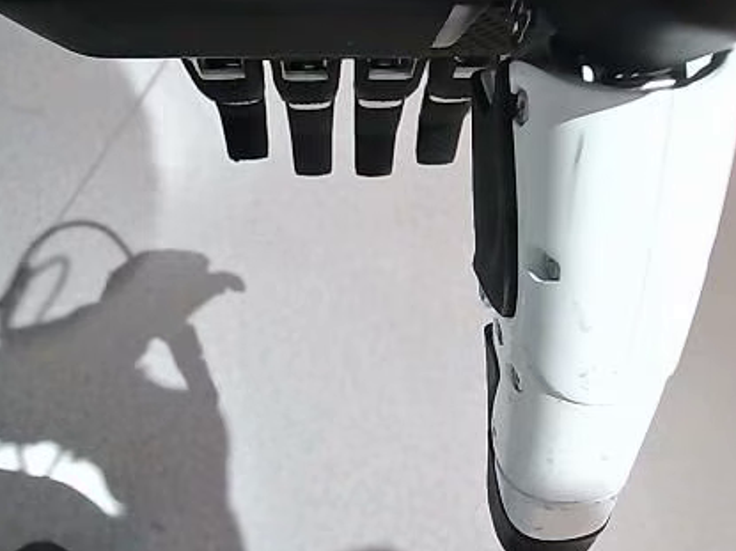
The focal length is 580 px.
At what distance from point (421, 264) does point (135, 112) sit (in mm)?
330

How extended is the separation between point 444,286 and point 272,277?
0.586 ft

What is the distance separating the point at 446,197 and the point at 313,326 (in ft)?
0.667

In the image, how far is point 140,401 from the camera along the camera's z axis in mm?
513

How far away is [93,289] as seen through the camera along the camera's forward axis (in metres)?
0.518

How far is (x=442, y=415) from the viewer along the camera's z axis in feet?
1.908

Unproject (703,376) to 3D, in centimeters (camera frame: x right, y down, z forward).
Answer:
(36.9, 10.9, 66.6)

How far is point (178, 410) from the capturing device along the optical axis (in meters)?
0.520

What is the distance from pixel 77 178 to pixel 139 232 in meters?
0.079

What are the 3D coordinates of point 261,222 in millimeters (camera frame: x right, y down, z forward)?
(-107, -53, 570)

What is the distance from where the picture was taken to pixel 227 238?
0.559 m

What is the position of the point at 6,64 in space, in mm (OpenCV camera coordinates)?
(-354, -206, 534)

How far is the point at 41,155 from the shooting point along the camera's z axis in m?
0.527

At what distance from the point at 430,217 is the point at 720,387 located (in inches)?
14.81

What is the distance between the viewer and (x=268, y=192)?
578mm

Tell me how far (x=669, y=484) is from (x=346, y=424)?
0.347 m

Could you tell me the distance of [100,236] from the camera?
1.734ft

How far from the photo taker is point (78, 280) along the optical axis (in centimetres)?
51.7
